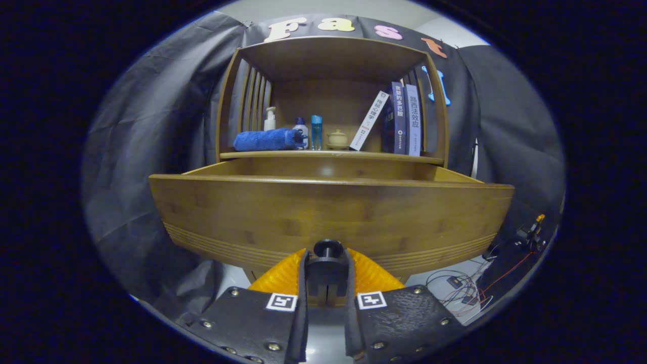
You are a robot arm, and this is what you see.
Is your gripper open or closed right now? Your gripper looks closed or nearly closed, with its fingers close together around a dark knob.
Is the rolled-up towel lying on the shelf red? No, the rolled-up towel on the shelf is blue.
Tell me the distance from the viewpoint to the drawer seen at (331, 212). No need to be exact. About 15 cm
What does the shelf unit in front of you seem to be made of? Wood, possibly bamboo
which is deeper point (245, 120) or point (448, 143) Point (245, 120)
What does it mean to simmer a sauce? Cook it gently just below boiling
Please compare point (410, 237) and point (283, 142) and say which is nearer to the camera. Point (410, 237)
